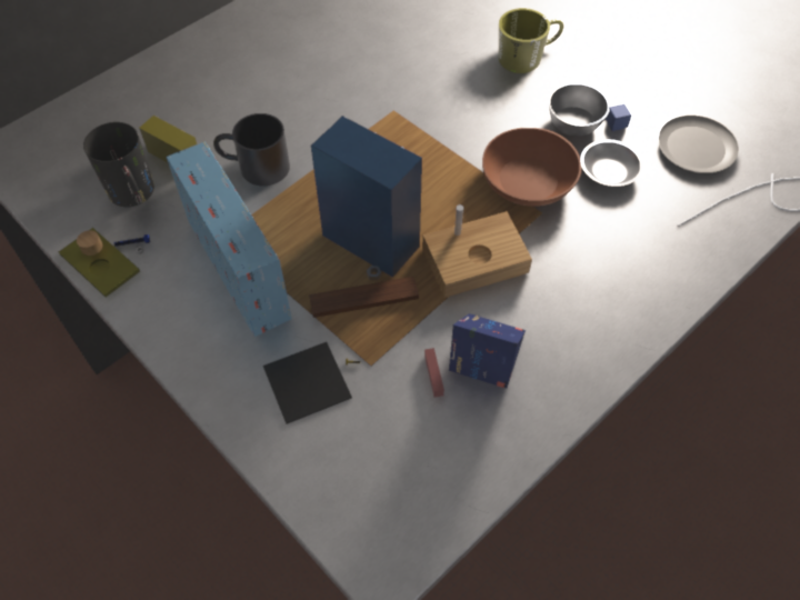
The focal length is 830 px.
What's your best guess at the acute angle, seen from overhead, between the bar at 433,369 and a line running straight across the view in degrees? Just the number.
79

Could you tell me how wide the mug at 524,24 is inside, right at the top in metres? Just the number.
0.080

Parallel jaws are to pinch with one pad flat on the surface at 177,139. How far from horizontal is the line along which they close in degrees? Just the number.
89

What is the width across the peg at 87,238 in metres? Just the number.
0.032

